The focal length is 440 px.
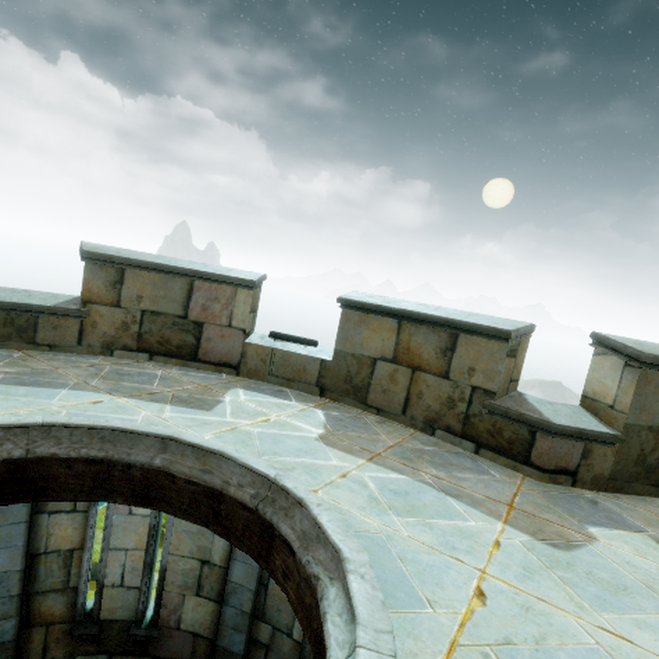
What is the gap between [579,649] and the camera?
230cm

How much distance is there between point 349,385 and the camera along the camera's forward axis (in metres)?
6.06

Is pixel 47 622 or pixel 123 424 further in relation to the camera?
pixel 47 622

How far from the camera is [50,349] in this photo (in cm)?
574

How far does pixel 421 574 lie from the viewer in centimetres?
263

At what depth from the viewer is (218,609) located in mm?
6795

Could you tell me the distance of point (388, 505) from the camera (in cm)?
342

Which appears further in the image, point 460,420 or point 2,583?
point 2,583

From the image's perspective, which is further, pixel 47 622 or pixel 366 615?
pixel 47 622

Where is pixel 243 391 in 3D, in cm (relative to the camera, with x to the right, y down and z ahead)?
(-114, 83, 574)

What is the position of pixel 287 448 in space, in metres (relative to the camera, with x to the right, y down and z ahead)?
(-0.41, 1.13, 4.12)

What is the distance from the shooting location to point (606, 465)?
469 cm

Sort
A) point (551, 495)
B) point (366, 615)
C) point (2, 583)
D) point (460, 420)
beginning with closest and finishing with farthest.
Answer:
1. point (366, 615)
2. point (551, 495)
3. point (460, 420)
4. point (2, 583)

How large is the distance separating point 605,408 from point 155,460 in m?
4.52

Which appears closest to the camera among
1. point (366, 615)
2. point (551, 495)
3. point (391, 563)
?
point (366, 615)

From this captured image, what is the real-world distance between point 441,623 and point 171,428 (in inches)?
108

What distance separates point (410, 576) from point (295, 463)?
57.9 inches

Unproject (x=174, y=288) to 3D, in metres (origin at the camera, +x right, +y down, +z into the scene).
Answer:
(-2.24, -0.57, 6.23)

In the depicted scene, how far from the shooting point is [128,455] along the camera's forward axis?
141 inches

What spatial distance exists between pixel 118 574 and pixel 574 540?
21.1 feet

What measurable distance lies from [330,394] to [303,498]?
3105 mm

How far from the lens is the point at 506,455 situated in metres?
4.87

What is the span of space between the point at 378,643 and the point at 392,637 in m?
0.09
